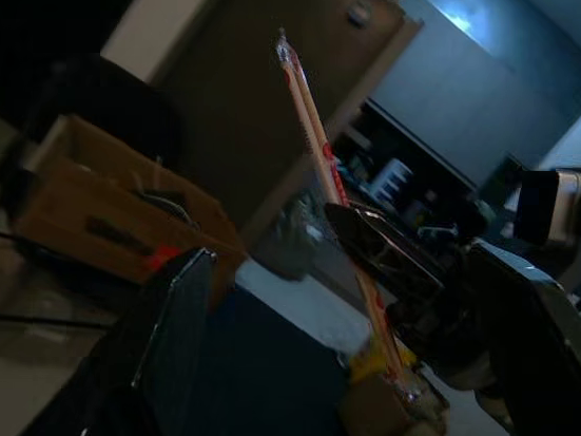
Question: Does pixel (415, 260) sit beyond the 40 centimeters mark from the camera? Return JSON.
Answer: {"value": false}

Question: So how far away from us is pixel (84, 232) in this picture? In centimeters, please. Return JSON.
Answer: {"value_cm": 87.7}

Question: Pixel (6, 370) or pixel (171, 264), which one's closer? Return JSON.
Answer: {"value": "pixel (171, 264)"}

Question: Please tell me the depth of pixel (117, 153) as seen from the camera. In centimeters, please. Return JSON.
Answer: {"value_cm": 96.2}

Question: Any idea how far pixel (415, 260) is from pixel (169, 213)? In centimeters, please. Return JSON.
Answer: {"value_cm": 76.5}

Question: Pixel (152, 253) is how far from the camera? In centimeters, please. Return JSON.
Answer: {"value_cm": 91.2}

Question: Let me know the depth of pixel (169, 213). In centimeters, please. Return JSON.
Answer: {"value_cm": 90.2}

